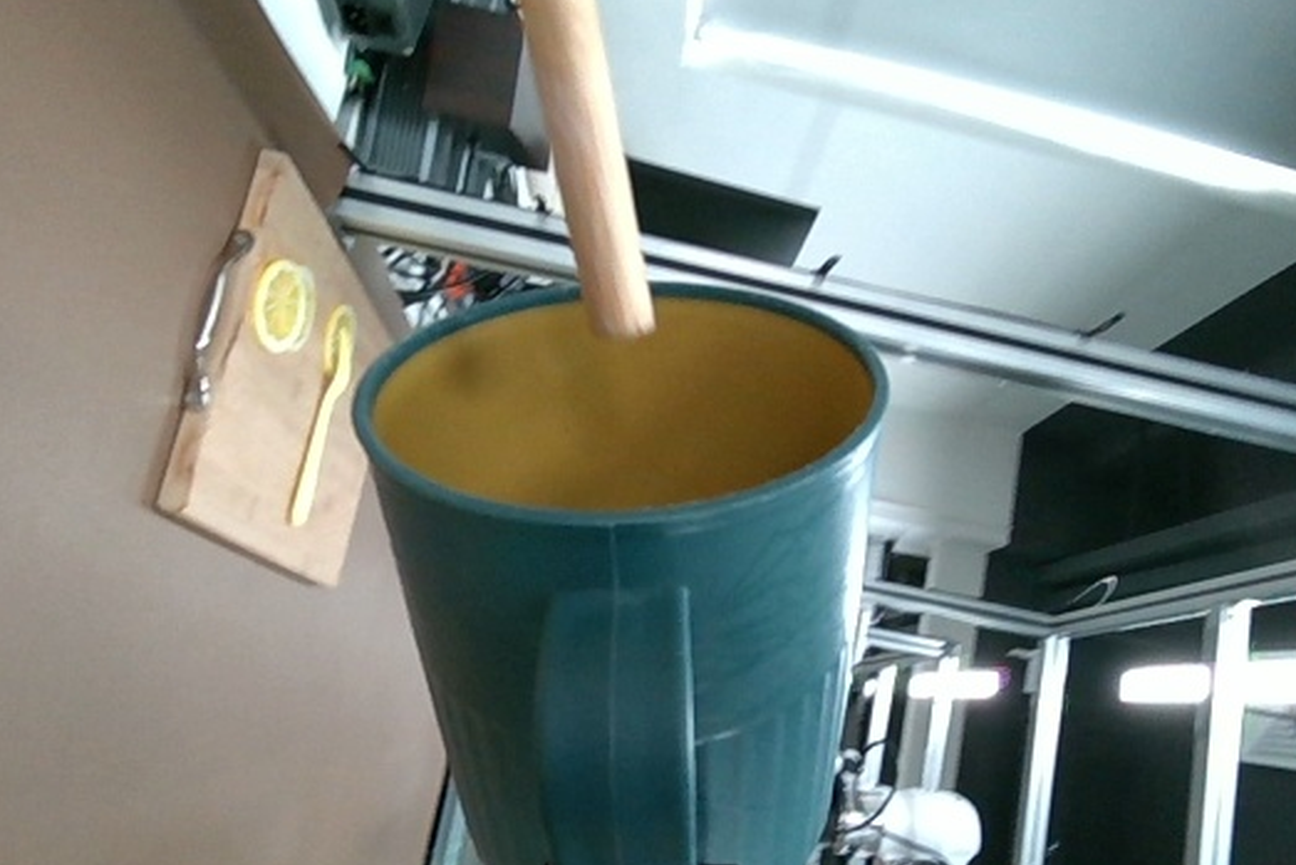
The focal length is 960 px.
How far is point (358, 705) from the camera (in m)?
1.111
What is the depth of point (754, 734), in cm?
13.3
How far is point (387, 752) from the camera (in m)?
1.319
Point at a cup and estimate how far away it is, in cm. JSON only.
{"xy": [625, 519], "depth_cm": 11.1}
